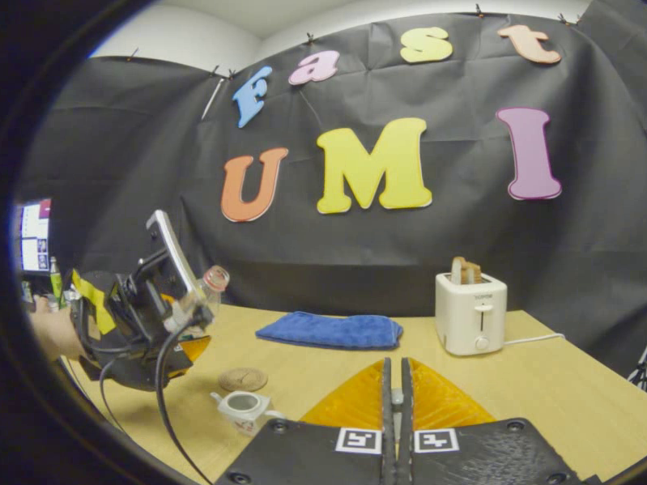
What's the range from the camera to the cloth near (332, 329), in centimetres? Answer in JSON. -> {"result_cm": 59.5}
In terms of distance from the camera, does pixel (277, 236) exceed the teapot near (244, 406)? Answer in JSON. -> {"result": true}
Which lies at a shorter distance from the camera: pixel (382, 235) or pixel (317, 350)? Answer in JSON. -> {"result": "pixel (317, 350)"}
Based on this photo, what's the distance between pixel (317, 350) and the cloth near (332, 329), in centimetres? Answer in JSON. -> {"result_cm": 8.4}
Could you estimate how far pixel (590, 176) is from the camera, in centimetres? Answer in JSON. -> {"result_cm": 36.2}
